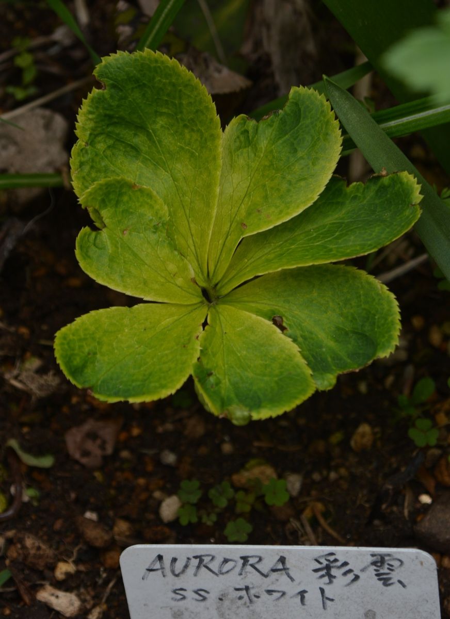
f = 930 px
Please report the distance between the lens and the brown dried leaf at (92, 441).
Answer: 11.7 inches, roughly.
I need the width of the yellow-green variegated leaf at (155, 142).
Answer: I'd estimate 1.7 inches.
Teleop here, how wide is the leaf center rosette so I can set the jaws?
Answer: Somewhere near 4.1 inches.
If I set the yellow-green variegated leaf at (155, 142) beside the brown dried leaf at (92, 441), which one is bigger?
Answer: The yellow-green variegated leaf is bigger in reality.
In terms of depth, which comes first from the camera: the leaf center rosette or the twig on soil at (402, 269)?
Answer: Pretty sure it's the leaf center rosette.
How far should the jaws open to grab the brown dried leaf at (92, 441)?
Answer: Maybe 0.5 inches.
